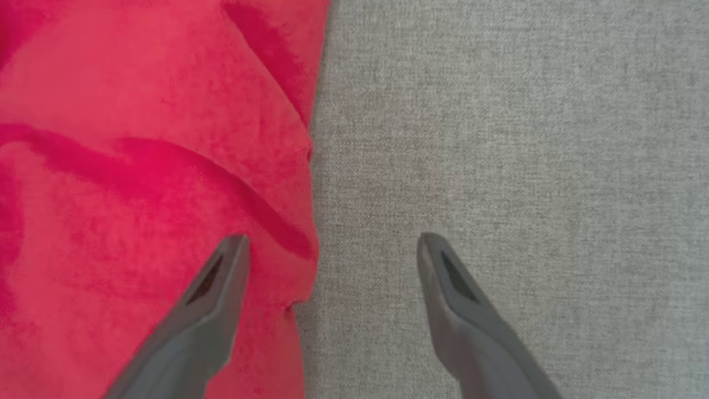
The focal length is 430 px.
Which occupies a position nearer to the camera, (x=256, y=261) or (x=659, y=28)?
(x=256, y=261)

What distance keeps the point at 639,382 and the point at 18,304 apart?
192 millimetres

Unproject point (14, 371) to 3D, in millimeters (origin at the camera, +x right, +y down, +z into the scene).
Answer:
(-101, 51, 120)

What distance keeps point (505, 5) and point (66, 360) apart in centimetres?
17.2

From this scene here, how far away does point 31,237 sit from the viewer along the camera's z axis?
119 millimetres

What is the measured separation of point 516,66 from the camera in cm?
13.4

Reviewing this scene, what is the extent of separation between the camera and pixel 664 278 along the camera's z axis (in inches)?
5.12

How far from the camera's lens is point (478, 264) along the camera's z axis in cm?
13.3

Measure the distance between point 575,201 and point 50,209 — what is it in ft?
0.514

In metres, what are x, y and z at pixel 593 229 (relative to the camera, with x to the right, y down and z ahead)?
(0.074, 0.009, 0.131)

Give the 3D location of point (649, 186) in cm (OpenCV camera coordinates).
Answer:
(9.1, -0.4, 13.0)

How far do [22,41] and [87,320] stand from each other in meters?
0.086

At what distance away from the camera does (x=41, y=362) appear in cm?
11.9

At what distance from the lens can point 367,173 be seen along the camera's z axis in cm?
13.5

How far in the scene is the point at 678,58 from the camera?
0.132 m

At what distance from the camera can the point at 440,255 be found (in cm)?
9.7

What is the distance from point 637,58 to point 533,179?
0.167 ft

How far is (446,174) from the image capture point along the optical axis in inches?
5.27

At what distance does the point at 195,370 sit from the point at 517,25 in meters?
0.133

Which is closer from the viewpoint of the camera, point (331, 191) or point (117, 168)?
point (117, 168)

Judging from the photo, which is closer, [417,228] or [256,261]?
[256,261]
